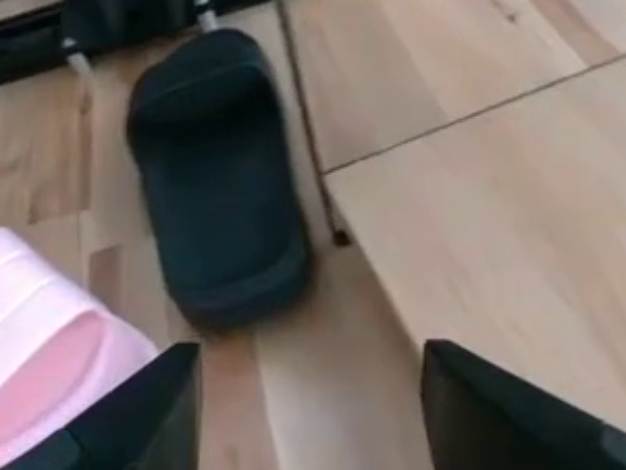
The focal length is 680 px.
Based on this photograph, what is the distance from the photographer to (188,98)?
39.0 cm

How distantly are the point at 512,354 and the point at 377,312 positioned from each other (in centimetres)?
8.7

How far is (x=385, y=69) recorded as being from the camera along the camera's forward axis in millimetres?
448

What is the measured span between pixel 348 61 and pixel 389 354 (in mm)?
230

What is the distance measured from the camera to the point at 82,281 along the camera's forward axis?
37.1 centimetres

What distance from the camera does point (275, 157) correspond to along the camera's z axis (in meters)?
0.373

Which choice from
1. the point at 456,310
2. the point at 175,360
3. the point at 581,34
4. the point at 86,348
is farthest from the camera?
the point at 581,34

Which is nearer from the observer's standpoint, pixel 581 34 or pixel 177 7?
pixel 177 7

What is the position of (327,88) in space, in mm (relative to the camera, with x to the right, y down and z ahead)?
(8, -95, 446)

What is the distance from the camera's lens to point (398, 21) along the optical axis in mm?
482

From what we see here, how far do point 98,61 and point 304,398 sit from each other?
0.348 m

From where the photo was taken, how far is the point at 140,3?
0.304 m

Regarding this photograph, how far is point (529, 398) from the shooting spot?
0.086 m

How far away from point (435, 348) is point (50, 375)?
0.239 metres

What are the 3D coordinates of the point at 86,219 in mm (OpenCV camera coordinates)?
(-140, -10, 405)

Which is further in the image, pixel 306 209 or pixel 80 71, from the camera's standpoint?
pixel 80 71

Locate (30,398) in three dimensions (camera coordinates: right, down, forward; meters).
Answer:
(-0.127, 0.073, 0.290)

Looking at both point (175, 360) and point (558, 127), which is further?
point (558, 127)

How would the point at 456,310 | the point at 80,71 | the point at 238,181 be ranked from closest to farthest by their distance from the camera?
the point at 456,310, the point at 238,181, the point at 80,71

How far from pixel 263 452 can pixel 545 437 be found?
22.7cm

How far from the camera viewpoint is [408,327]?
0.261 meters

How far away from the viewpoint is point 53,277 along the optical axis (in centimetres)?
30.7

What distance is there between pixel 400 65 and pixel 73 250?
0.781 feet
